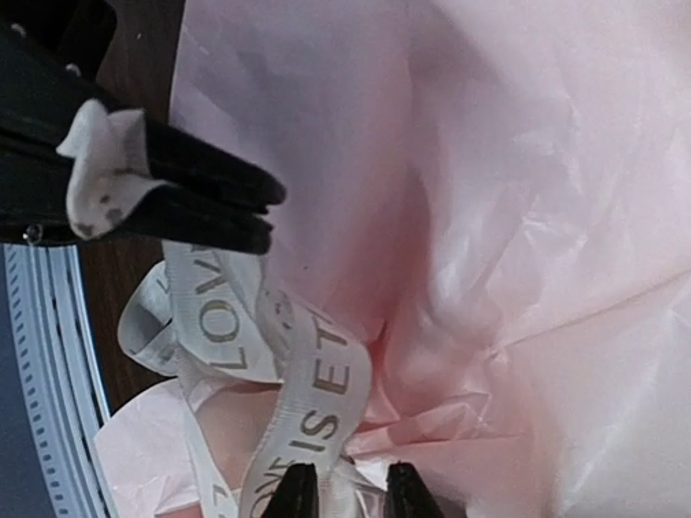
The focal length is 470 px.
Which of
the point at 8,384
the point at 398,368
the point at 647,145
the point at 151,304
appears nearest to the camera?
the point at 647,145

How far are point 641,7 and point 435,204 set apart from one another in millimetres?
77

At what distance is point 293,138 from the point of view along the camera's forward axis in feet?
0.44

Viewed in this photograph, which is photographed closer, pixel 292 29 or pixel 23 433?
pixel 292 29

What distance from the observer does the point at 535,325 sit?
0.379 ft

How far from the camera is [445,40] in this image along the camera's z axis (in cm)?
12.0

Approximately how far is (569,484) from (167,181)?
9.0cm

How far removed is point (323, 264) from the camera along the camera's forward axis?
13.7 cm

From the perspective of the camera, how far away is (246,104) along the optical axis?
13.5cm

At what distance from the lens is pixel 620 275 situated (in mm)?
95

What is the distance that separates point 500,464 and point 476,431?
0.073ft

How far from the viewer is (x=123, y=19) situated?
0.30 metres

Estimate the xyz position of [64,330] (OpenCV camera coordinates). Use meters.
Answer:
(-0.200, 0.053, 0.289)

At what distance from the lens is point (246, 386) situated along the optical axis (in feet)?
0.40

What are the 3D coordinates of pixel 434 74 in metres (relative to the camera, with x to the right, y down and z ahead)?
(0.026, -0.054, 0.128)

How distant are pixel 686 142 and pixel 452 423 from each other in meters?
0.10

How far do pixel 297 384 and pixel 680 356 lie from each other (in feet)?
0.26

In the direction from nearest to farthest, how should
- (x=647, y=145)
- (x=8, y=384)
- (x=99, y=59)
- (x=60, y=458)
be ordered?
1. (x=647, y=145)
2. (x=99, y=59)
3. (x=60, y=458)
4. (x=8, y=384)

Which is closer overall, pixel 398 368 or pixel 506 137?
pixel 506 137

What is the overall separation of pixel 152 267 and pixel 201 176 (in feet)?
0.66

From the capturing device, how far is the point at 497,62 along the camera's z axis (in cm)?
11.2

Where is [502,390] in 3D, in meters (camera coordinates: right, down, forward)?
(0.043, 0.036, 0.118)

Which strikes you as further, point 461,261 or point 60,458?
point 60,458
